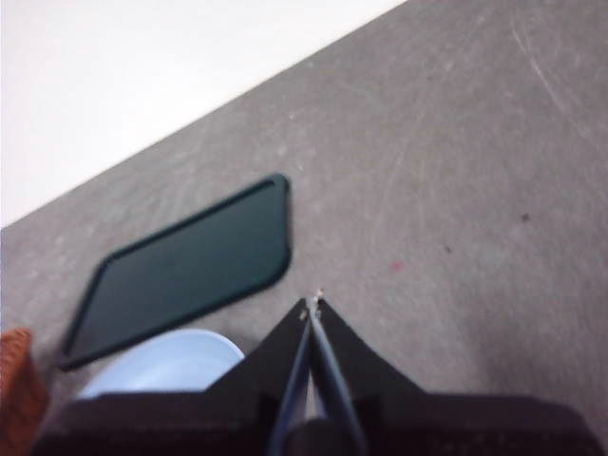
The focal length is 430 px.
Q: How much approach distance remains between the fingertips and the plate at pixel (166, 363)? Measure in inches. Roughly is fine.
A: 7 in.
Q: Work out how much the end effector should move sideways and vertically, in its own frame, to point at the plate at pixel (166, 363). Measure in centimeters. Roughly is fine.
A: Left by 12 cm, down by 15 cm.
